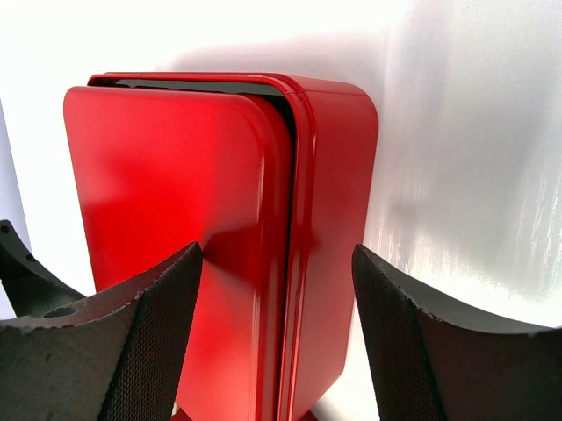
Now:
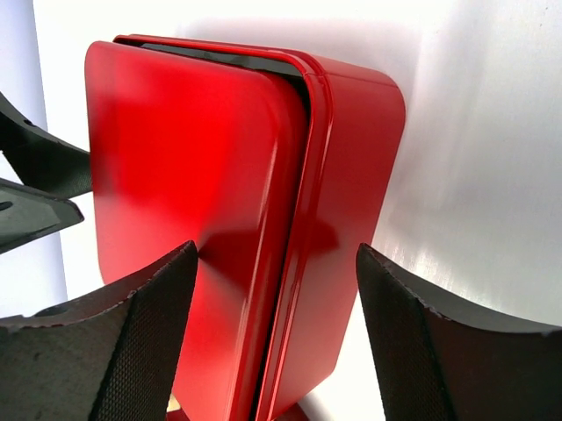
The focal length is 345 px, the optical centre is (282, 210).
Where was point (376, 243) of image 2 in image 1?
[369, 241]
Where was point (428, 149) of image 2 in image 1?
[404, 148]
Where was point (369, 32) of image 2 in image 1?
[337, 50]
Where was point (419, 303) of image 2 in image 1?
on the gripper
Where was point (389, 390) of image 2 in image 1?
on the gripper
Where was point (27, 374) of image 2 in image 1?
on the gripper
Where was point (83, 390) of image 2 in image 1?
on the gripper
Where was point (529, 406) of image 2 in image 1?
on the gripper
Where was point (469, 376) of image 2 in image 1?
on the gripper
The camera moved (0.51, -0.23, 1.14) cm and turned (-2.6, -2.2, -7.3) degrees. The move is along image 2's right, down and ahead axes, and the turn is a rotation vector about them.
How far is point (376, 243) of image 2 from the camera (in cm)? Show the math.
Match in image 1: (369, 241)
Lens distortion: small
Corrected for the turn = (369, 241) rotated by (2.6, 2.2, 7.3) degrees = (379, 237)
Shift in y = 237 - 243 = -6 px, too small to triangulate
Estimated depth ~ 16.9 cm
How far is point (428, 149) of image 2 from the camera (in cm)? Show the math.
Match in image 1: (404, 148)
Lens distortion: small
Corrected for the turn = (404, 148) rotated by (2.6, 2.2, 7.3) degrees = (428, 148)
Shift in y = 148 - 149 = -1 px, too small to triangulate
Estimated depth ~ 14.4 cm
